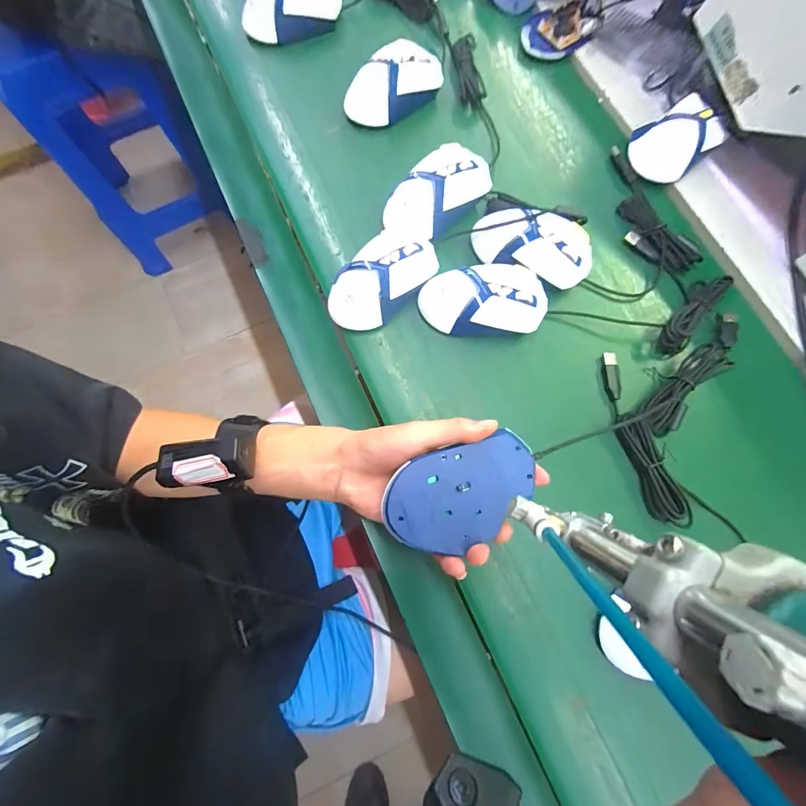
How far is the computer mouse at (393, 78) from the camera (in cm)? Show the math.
Endpoints: (345, 114), (435, 55)
Real size ≈ 12.6 cm
Size in pixels = √((435 − 345)² + (114 − 55)²) = 108 px
Focal length ≈ 380 px
Distance = focal length × real size ÷ size in pixels = 380 × 12.6 ÷ 108 = 44.3 cm
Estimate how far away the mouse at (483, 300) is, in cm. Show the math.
Endpoints: (417, 301), (548, 301)
Real size ≈ 12.9 cm
Size in pixels = 548 − 417 = 131 px
Distance = focal length × real size ÷ size in pixels = 380 × 12.9 ÷ 131 = 37.4 cm
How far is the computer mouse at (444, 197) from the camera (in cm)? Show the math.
Endpoints: (389, 230), (475, 153)
Real size ≈ 12.3 cm
Size in pixels = √((475 − 389)² + (230 − 153)²) = 115 px
Distance = focal length × real size ÷ size in pixels = 380 × 12.3 ÷ 115 = 40.6 cm
